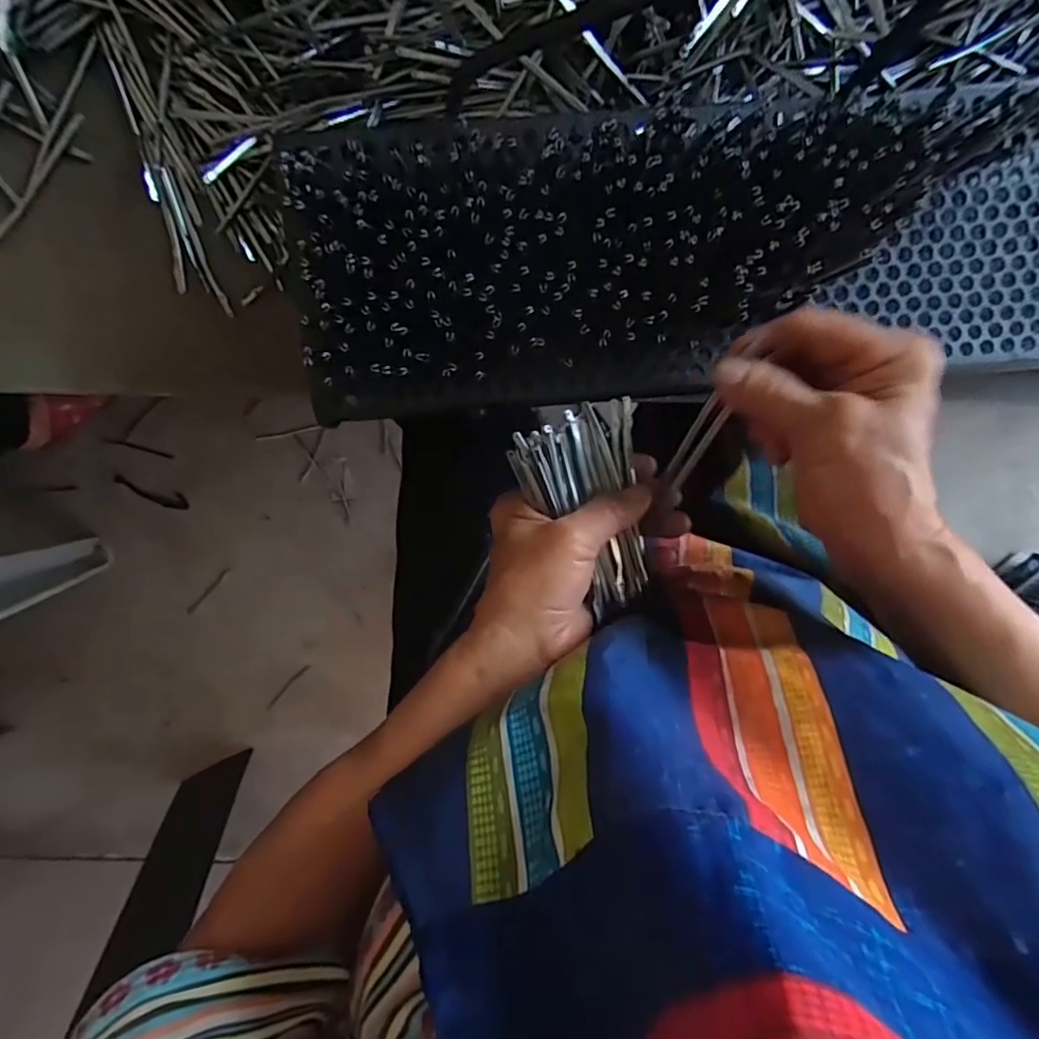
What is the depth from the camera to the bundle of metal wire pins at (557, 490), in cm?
31.1
